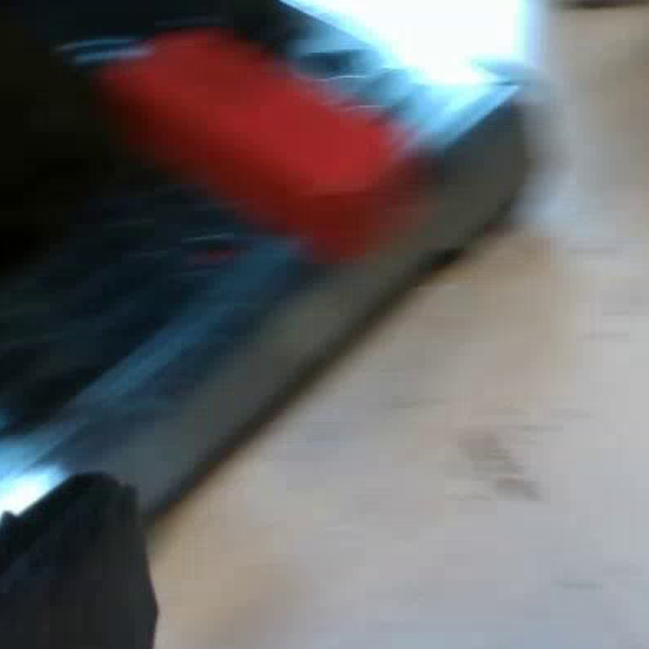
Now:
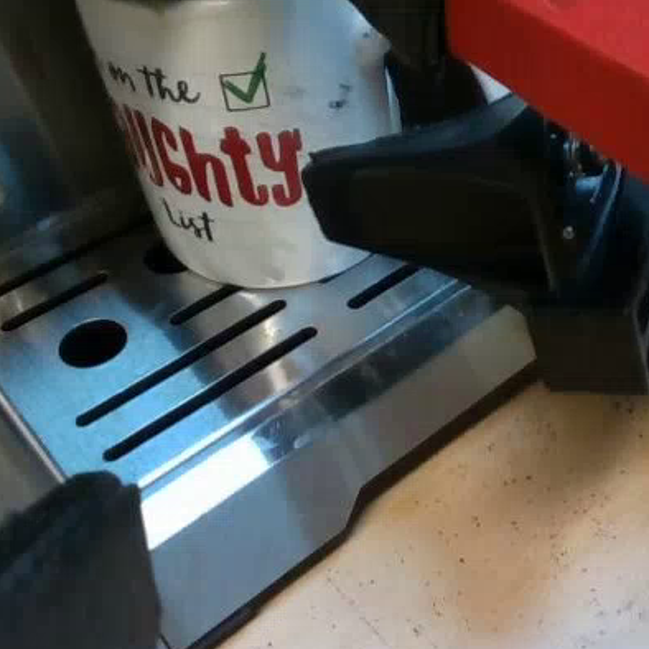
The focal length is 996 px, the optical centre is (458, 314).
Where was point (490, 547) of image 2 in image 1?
[293, 547]
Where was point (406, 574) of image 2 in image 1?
[213, 582]
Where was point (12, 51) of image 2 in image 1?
out of view
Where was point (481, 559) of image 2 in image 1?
[285, 559]
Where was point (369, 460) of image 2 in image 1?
[169, 480]
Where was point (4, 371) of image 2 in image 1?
out of view
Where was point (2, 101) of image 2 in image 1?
out of view
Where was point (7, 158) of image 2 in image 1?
out of view
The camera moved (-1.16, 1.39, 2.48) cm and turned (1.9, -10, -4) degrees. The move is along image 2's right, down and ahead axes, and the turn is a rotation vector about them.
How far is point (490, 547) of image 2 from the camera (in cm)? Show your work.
Same point in image 1: (293, 547)
Lens distortion: small
Without the rotation = (293, 547) rotated by (-1.9, 10, 4) degrees = (451, 572)
Shift in x = 451 - 490 = -39 px
Pixels from centre = 451 - 458 = -7 px
Depth = (focal length * move right - pixels from centre * move ahead) / shift = (996 * (-1.16) - (-7) * 2.48) / (-39) = (-1155.36 - (-17.36)) / (-39) = -1138 / (-39) = 29.2 cm
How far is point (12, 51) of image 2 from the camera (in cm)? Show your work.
Same point in image 1: out of view, so can't triangulate
Depth by eye ~ 28.0 cm
